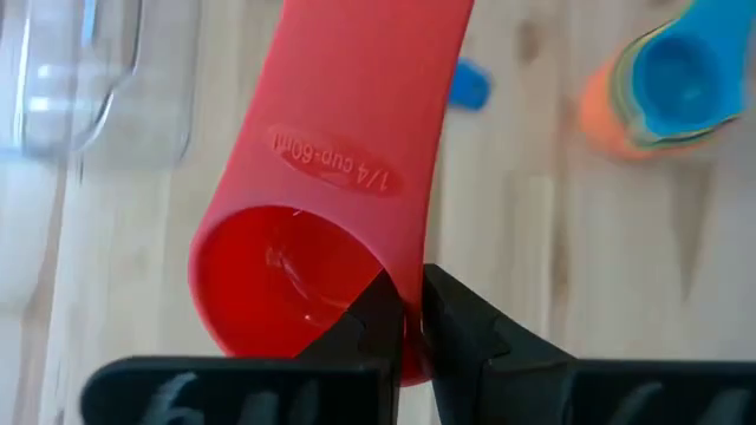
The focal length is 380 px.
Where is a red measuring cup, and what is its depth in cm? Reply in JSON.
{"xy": [373, 77], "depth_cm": 7.9}
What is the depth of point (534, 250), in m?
0.302
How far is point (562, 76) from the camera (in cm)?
31.0
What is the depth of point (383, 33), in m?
0.078
